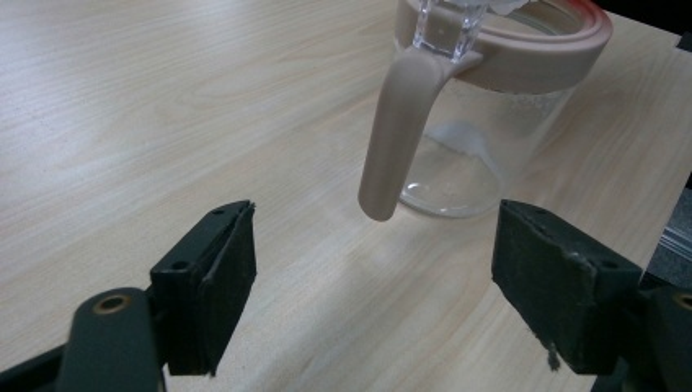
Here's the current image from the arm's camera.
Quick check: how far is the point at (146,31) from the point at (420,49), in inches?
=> 10.4 inches.
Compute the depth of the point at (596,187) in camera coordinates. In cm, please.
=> 20.6 centimeters.
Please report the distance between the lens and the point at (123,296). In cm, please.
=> 6.5 centimeters.
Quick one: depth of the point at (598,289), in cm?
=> 6.6 centimeters.
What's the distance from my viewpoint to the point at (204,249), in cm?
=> 7.0 centimeters.
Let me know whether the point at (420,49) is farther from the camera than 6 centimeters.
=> Yes.
